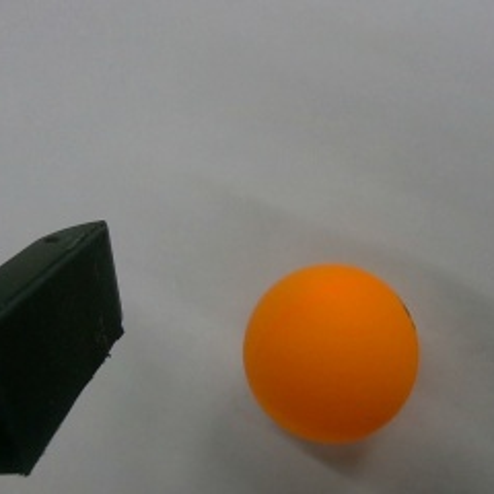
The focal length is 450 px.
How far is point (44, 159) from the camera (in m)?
0.168
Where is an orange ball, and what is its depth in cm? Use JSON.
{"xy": [332, 353], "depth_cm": 9.4}
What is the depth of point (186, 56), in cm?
17.3
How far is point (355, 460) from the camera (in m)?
0.115
